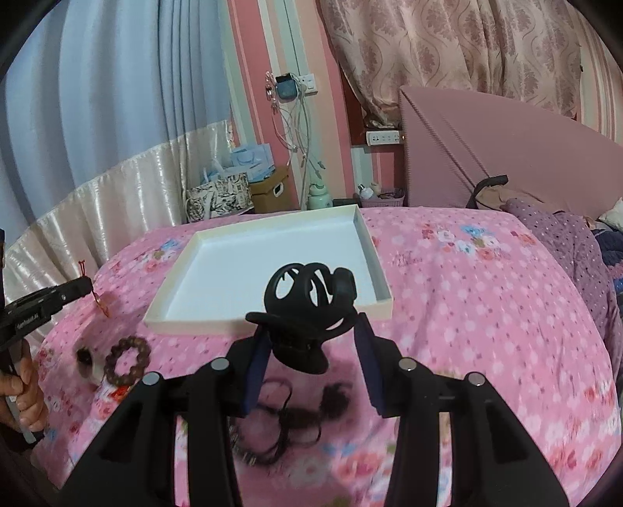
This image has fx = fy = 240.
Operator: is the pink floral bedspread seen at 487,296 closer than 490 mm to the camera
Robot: yes
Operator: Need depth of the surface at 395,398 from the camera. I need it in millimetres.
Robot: approximately 64 mm
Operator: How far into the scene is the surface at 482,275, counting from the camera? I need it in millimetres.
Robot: approximately 267 mm
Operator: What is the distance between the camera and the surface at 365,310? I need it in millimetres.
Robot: approximately 244 mm
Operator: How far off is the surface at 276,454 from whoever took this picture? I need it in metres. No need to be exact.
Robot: approximately 0.15 m
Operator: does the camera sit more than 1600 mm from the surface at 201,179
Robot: no
